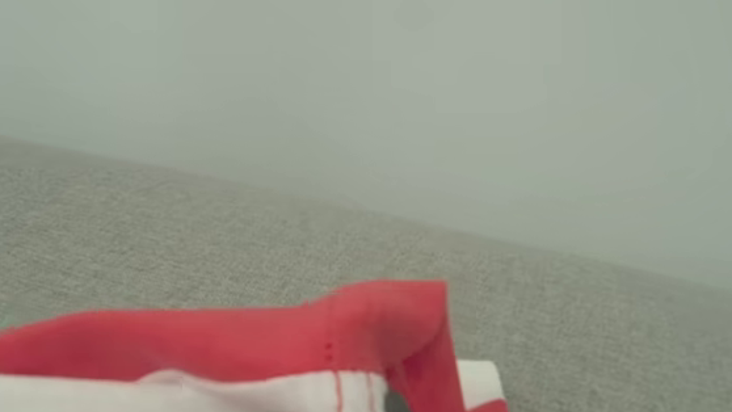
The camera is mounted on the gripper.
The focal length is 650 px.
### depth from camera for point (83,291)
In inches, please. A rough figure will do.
Point (83,291) appears at a camera distance of 7 in.

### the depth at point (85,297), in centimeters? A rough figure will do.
Along the camera's viewing axis, point (85,297) is 17 cm out.

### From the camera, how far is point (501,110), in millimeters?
The distance from the camera to point (501,110) is 364 mm.

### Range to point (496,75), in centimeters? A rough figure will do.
Point (496,75) has a depth from the camera of 36 cm.

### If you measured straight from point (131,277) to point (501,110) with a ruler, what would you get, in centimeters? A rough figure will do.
Point (131,277) and point (501,110) sit about 24 cm from each other.

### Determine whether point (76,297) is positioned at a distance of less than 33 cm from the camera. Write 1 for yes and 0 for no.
1

